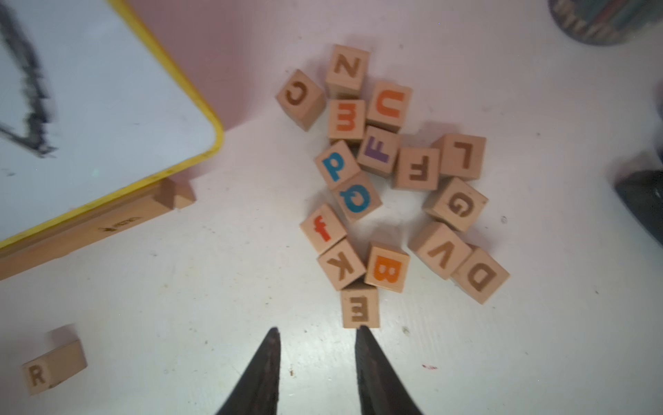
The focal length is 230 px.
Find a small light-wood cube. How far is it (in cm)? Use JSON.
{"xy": [300, 97], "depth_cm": 19.9}
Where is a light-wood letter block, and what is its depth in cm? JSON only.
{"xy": [339, 261], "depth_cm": 19.1}
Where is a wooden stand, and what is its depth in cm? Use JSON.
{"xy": [146, 203], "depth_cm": 18.2}
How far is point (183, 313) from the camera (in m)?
0.24
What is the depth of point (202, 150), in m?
0.18
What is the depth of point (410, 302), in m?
0.21
